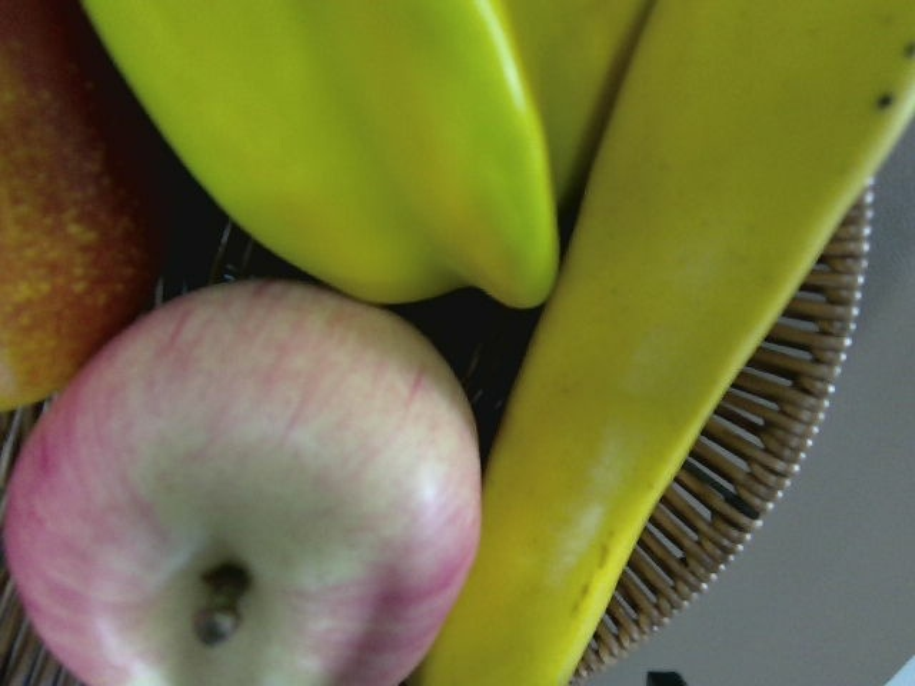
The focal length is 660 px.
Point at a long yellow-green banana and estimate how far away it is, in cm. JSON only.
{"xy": [761, 110], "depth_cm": 7.8}
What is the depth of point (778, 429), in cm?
13.7
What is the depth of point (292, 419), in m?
0.092
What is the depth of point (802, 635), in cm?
23.0
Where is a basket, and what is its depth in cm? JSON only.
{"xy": [745, 458], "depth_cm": 14.2}
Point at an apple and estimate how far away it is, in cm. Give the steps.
Location: (243, 506)
Edges: (10, 482), (479, 482)
Apparent size = 479 - 10 = 469 px
Actual size: about 7.2 cm
Depth = focal length * actual size / apparent size = 660 * 7.2 / 469 = 10.1 cm
